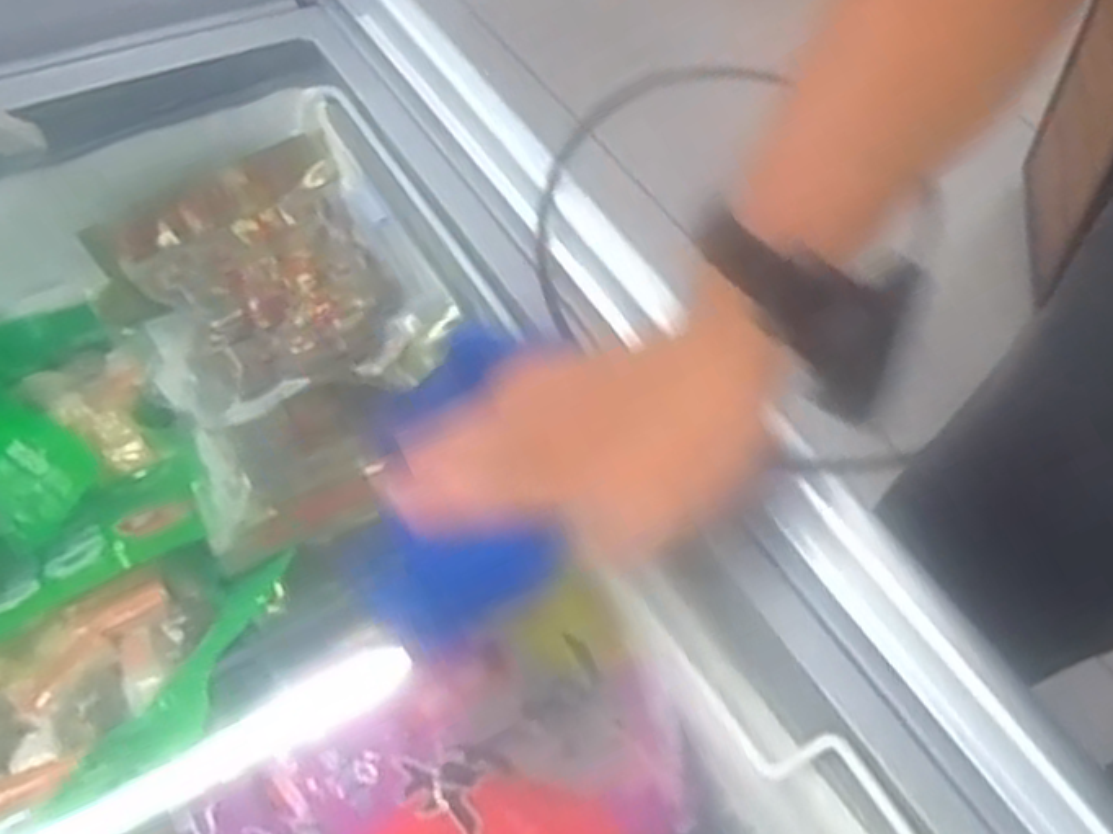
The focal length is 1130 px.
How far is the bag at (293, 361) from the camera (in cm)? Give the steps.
Opposite edges: (170, 184), (374, 517)
True size ≈ 22.4 cm
Apparent size = √((374 - 170)² + (517 - 184)²) = 391 px
Distance from the camera = focal length × true size / apparent size = 1130 × 22.4 / 391 = 64.7 cm
